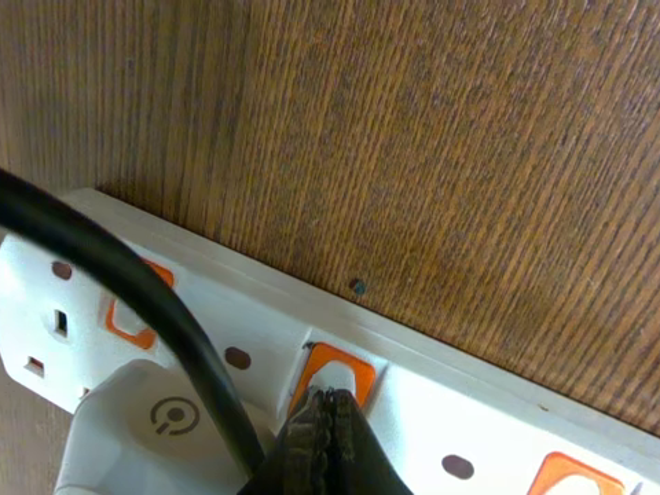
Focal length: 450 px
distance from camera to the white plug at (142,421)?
Its depth is about 8.6 cm.

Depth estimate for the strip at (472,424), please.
9.5 cm.

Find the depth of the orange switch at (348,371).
The orange switch at (348,371) sits about 10.1 cm away.

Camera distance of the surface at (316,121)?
Approximately 10.8 cm.

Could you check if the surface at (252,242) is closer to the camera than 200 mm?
yes

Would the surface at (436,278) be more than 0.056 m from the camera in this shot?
yes

